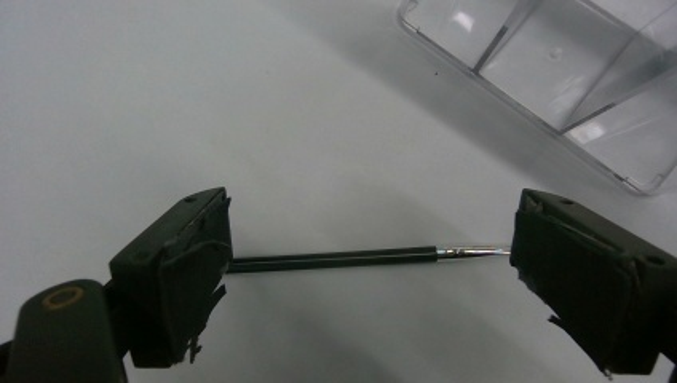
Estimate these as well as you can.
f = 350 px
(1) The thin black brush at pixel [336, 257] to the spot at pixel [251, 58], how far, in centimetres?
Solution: Close to 9.4 centimetres.
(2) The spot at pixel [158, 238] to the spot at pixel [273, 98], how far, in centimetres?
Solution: Close to 9.4 centimetres.
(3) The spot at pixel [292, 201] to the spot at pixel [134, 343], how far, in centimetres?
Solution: Close to 8.2 centimetres.
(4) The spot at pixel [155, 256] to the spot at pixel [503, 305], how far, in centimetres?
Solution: Close to 12.3 centimetres.
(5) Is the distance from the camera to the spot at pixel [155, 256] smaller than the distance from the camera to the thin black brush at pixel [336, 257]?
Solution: yes
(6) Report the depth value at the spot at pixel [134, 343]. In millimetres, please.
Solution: It's about 68 millimetres away.
